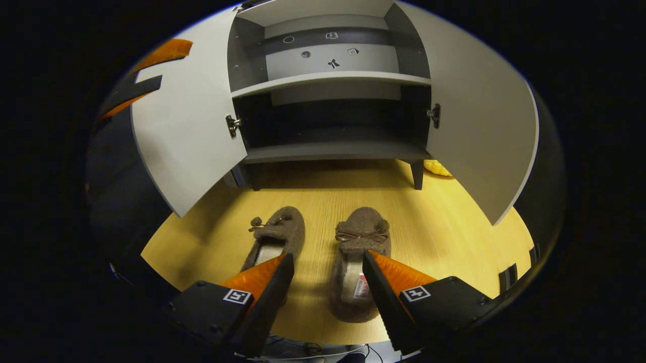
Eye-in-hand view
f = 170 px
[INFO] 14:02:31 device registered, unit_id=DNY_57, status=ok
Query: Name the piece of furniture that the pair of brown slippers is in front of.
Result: The open cabinet
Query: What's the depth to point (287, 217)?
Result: The camera is 273 mm from point (287, 217).
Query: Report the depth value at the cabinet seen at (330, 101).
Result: Somewhere near 506 mm.
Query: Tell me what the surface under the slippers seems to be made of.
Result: It seems to be made of light-coloured wood or a wood-look material.
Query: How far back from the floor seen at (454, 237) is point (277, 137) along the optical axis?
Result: Point (277, 137) sits 258 mm further back.
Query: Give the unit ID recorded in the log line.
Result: DNY_57
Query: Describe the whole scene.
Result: A small cabinet with dark legs stands with both of its pale doors open, showing shelves inside. A pair of fuzzy brown slippers sits in front of it on a light wood-look surface. Black and orange gripper fingers with printed markers reach in from the bottom of the wide, round view.
